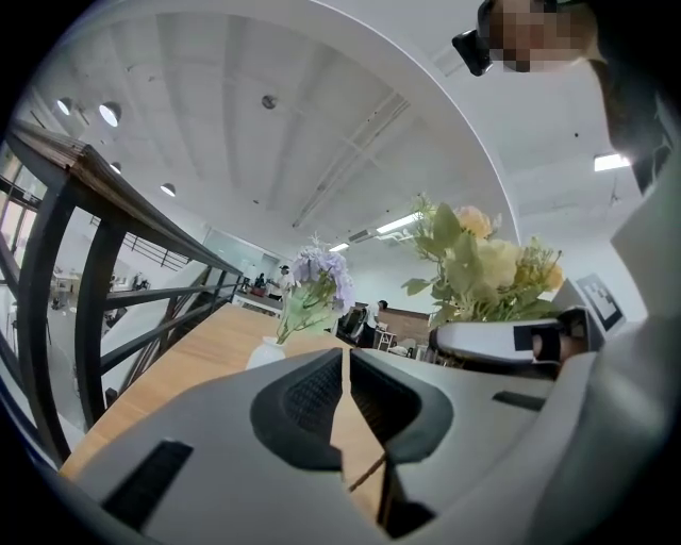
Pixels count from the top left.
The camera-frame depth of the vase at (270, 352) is 8.3 inches.
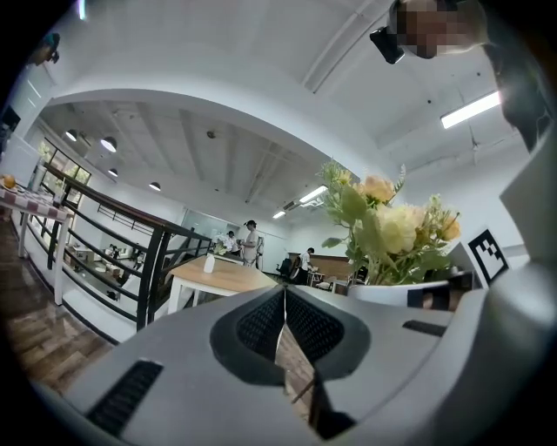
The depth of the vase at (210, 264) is 34.0 inches.
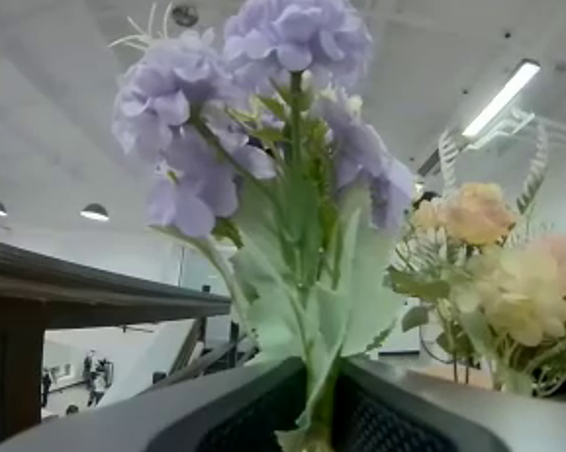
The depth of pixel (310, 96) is 4.1 inches.
